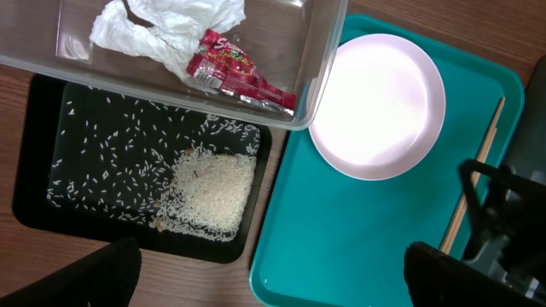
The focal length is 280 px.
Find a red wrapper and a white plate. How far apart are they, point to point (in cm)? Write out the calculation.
Red wrapper: pixel (223, 68), depth ≈ 32.4 cm
White plate: pixel (376, 126), depth ≈ 37.6 cm
Offset in the image plane ≈ 20.9 cm
Depth offset = 37.6 − 32.4 = 5.2 cm
Distance = √(offset in the image plane² + depth offset²) = √(20.9² + 5.2²) = 21.5 cm
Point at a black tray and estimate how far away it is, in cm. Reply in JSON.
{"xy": [63, 220], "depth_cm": 35.0}
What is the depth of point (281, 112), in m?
0.325
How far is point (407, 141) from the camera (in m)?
0.383
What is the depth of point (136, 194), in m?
0.359
